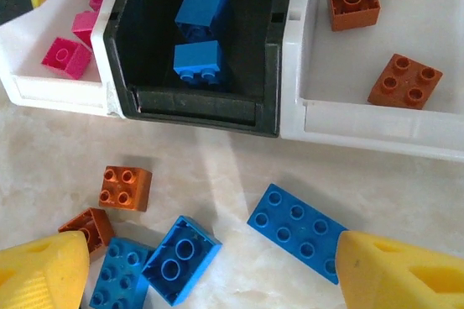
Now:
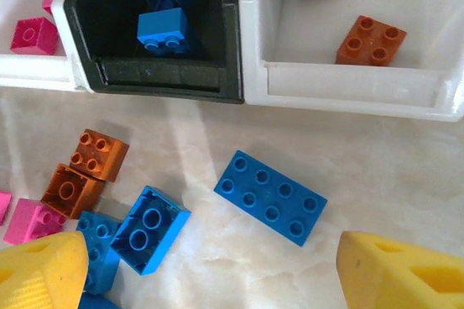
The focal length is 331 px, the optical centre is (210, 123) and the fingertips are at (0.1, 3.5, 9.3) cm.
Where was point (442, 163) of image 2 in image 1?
out of view
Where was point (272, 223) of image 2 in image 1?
[307, 260]
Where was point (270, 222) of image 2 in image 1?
[305, 258]
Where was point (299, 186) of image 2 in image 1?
[334, 222]
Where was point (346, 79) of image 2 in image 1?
[383, 120]
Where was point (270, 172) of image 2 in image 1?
[305, 208]
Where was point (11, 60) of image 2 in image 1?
[44, 82]
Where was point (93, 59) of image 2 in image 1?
[128, 87]
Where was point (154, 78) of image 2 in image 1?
[189, 108]
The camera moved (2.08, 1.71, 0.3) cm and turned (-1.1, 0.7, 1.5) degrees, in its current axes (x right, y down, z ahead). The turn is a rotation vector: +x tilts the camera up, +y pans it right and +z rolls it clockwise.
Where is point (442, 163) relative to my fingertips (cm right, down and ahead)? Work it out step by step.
Same point in image 1: out of view, so can't triangulate
Depth ≈ 19.7 cm
Right of the camera ≈ 14.0 cm
Down from the camera ≈ 2.4 cm
From the fingertips = (right, down, depth) - fingertips = (14.0, 2.4, 19.7) - (0.1, 3.5, 9.3) = (13.9, -1.1, 10.4) cm
Between the fingers? no
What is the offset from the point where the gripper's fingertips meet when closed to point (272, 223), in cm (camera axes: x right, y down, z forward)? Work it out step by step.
Same point in image 1: (307, 260)
Lens distortion: small
Without the rotation = (307, 260) rotated by (1.1, -0.7, -1.5) degrees = (305, 250)
Shift in x = 305 - 272 = 33 px
Pixels from centre = 305 - 210 = 95 px
Depth = (focal length × move right - pixels from centre × move ahead) / shift = (331 × 2.08 - 95 × 0.3) / 33 = (688.48 - 28.5) / 33 = 659.98 / 33 = 20.0 cm
Right of the camera = (x - centre x) × depth / focal length = (272 - 210) × 20.0 / 331 = 3.7 cm
Down from the camera = (y - centre y) × depth / focal length = (223 - 123) × 20.0 / 331 = 6.0 cm
From the fingertips = (right, down, depth) - fingertips = (3.7, 6.0, 20.0) - (0.1, 3.5, 9.3) = (3.6, 2.5, 10.7) cm
Between the fingers? no
